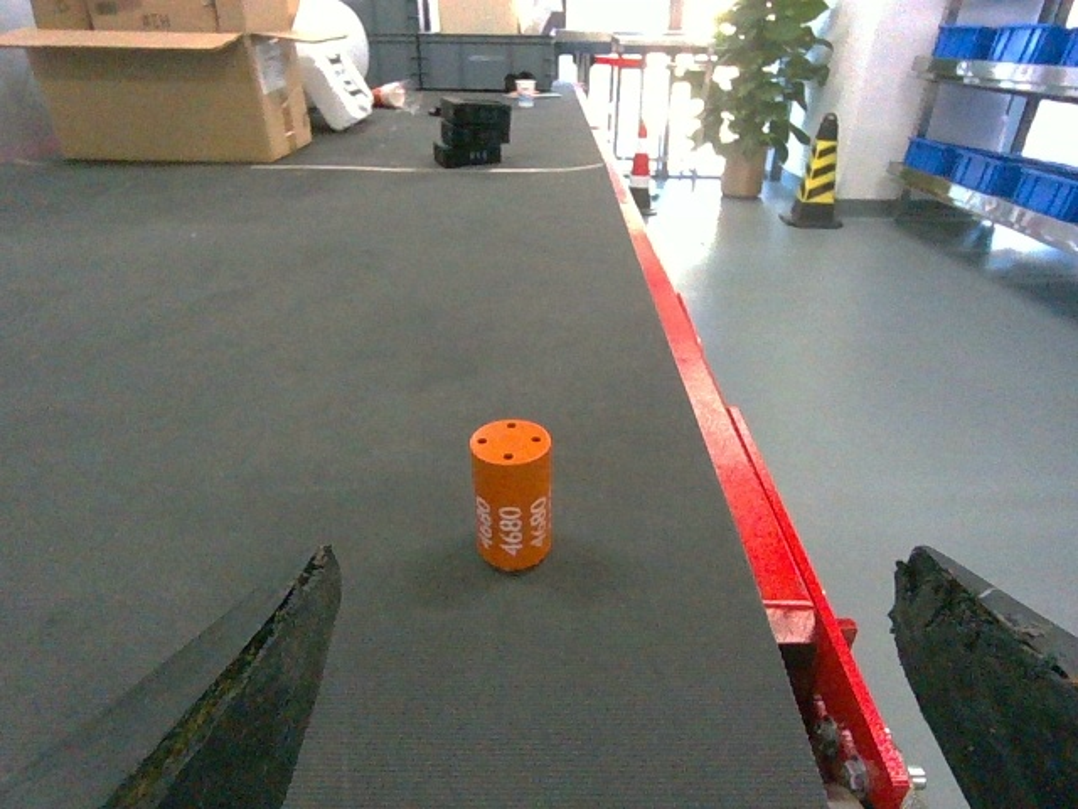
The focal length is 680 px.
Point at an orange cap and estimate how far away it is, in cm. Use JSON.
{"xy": [511, 498], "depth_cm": 36.1}
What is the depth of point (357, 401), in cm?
56.8
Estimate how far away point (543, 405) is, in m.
0.565
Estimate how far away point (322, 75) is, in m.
1.793
